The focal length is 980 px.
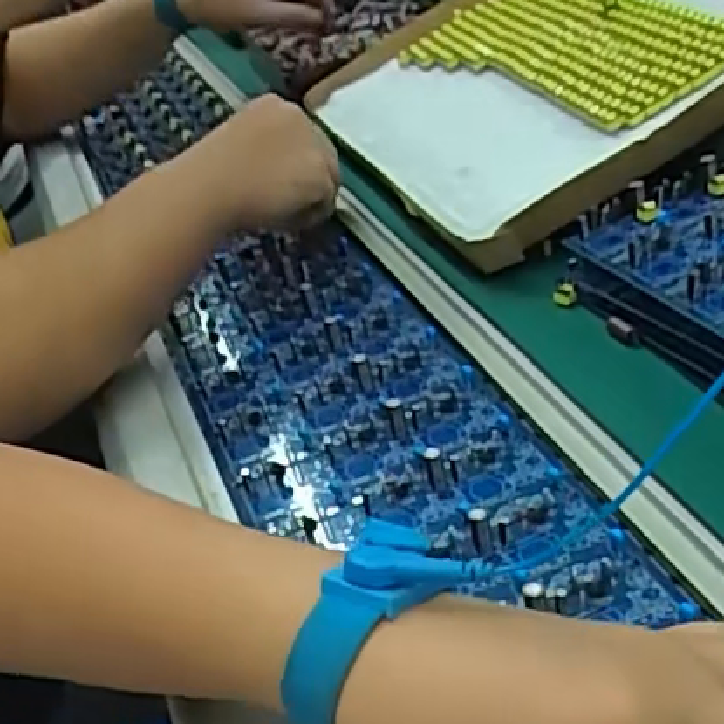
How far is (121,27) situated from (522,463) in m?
0.64

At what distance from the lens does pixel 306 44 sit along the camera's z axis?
3.213ft

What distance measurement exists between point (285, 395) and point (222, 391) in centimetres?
3.9

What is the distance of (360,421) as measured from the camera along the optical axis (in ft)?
1.61

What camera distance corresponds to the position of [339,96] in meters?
0.84

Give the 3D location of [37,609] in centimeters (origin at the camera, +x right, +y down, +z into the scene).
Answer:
(-10.4, 8.0, 31.4)

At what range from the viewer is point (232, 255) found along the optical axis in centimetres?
69.3

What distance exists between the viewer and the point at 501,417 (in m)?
0.47

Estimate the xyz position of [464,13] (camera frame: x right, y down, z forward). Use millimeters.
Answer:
(81, -255, 795)

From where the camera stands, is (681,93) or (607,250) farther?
(681,93)

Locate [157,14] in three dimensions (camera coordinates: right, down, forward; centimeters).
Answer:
(-17.1, -28.8, 93.3)

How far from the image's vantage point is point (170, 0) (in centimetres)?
92.5

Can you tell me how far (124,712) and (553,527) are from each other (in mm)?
484

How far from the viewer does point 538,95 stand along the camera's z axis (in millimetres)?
681

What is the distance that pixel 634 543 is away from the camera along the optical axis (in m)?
0.38

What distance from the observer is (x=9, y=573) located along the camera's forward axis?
0.32m

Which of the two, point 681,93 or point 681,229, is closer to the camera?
point 681,229

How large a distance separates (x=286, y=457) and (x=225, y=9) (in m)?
0.55

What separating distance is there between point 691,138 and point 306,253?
0.803 feet

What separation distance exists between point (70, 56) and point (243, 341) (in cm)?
46.2
